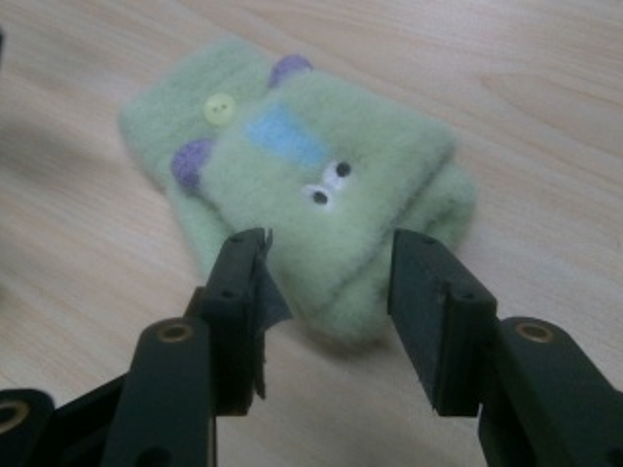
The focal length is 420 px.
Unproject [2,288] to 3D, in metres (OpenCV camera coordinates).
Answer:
(-0.111, 0.020, 0.145)

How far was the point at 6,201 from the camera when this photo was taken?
6.18 inches

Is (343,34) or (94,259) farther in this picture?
(343,34)

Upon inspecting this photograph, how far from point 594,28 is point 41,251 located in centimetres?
21.5

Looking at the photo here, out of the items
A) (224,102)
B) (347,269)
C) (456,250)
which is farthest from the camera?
(224,102)

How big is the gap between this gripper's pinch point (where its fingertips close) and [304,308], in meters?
0.015

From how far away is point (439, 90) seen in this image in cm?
15.4

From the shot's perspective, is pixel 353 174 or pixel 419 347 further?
pixel 353 174

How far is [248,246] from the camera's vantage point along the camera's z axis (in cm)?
8.8

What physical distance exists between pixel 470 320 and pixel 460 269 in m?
0.012

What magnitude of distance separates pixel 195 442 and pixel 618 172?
0.148m

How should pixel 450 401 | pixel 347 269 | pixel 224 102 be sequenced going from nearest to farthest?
pixel 450 401
pixel 347 269
pixel 224 102

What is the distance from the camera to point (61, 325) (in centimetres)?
13.8

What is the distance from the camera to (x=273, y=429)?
12.1 centimetres

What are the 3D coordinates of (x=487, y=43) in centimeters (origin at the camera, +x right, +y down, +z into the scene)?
(6.5, -7.0, 15.8)

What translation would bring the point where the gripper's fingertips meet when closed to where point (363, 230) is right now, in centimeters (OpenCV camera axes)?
(1.1, -0.7, 0.2)

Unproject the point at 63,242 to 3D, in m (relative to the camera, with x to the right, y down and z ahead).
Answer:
(-0.090, 0.003, 0.149)

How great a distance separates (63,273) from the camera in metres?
0.145

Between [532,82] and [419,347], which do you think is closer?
[419,347]

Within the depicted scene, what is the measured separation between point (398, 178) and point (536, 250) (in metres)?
0.050

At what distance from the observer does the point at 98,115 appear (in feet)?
0.545

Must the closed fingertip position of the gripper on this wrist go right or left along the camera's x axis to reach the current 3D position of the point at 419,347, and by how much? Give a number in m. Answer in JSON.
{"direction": "right", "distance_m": 0.017}

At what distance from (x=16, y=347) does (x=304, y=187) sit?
0.366ft

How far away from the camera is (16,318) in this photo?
0.462 feet

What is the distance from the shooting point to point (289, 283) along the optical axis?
0.109 meters

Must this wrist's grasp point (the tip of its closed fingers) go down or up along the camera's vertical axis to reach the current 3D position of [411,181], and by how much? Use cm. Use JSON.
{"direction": "up", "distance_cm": 2.1}

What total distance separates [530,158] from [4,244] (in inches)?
7.40
